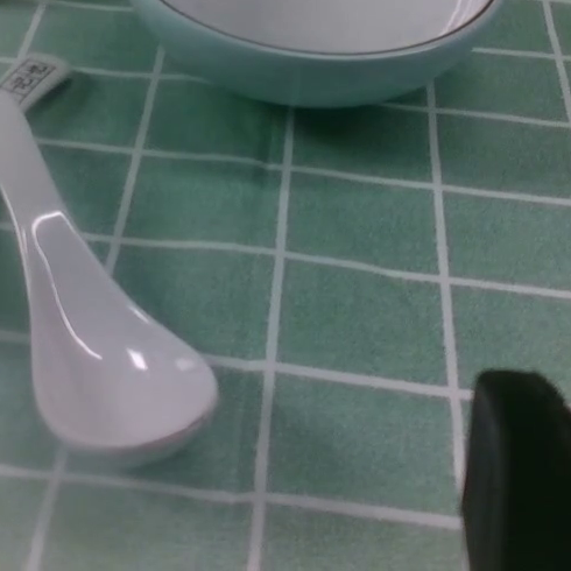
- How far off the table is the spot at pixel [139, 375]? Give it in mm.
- 17 millimetres
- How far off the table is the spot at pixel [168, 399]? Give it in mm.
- 23 millimetres
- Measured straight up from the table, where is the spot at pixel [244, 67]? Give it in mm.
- 35 millimetres
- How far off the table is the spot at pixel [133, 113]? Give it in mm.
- 0 millimetres
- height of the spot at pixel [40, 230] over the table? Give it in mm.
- 17 millimetres
